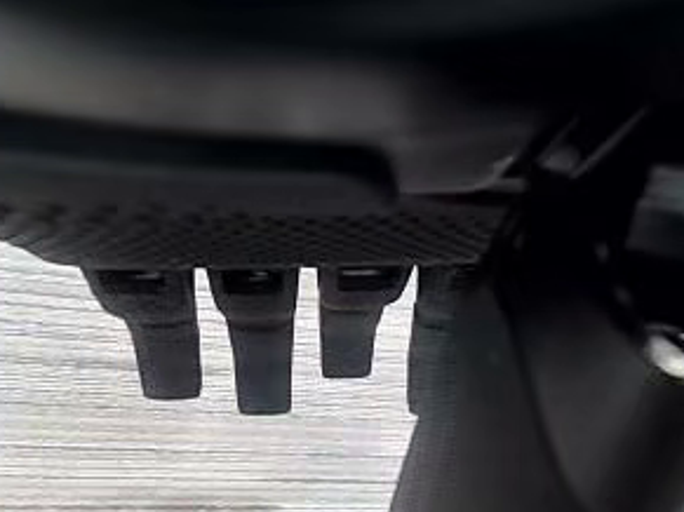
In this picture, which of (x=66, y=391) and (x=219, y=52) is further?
(x=66, y=391)

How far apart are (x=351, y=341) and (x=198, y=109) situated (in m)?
0.098

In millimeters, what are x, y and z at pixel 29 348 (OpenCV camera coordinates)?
(-246, 74, 554)

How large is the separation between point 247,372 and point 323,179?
0.122m

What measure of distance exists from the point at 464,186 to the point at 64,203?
0.124 feet

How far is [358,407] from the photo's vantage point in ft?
1.964

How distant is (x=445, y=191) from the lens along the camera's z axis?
67 millimetres

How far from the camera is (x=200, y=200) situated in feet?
0.229

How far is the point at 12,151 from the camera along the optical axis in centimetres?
6.0

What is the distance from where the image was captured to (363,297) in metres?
0.118

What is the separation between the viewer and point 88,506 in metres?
0.524

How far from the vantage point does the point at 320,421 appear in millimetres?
587

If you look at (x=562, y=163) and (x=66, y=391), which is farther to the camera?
(x=66, y=391)

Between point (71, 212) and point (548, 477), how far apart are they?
0.052m

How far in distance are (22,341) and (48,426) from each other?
70mm

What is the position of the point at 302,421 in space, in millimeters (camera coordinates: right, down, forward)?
(-34, 139, 583)

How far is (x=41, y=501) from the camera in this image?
1.699 feet

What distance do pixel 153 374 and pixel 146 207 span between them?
0.300 feet

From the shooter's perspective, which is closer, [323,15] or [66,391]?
[323,15]

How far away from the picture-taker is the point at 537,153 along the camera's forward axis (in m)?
0.062

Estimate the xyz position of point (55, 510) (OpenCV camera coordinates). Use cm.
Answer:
(-21.6, 19.2, 51.8)
